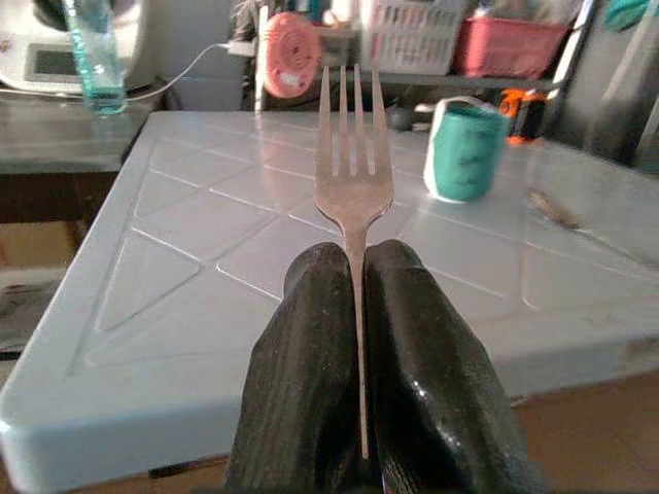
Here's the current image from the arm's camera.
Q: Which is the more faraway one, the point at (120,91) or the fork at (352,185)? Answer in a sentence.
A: Of the point at (120,91) and the fork at (352,185), the more distant from the viewpoint is the point at (120,91).
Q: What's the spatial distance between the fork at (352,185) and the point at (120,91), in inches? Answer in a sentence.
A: The 3D distance between the fork at (352,185) and the point at (120,91) comes to 30.5 in.
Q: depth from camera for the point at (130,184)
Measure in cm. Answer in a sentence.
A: Measured from the camera, the point at (130,184) is 46.1 cm away.
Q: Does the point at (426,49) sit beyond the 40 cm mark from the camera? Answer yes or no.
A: Yes
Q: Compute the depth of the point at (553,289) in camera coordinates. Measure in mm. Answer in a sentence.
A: The estimated depth of the point at (553,289) from the camera is 311 mm.
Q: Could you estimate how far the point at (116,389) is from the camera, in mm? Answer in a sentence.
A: Along the camera's viewing axis, the point at (116,389) is 201 mm out.
